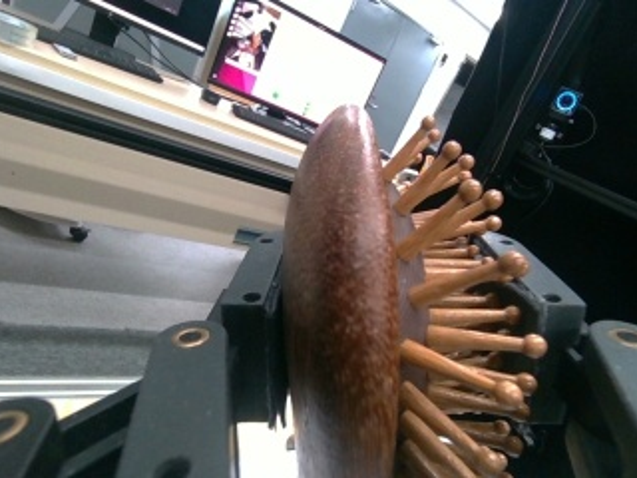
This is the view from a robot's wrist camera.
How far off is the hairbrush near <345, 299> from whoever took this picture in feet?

0.2 feet

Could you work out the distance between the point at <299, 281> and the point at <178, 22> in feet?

5.4 feet

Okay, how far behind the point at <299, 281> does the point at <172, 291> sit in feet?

5.5 feet

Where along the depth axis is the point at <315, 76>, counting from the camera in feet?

5.5 feet

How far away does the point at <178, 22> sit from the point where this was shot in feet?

4.8 feet

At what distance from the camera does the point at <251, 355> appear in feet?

0.3 feet

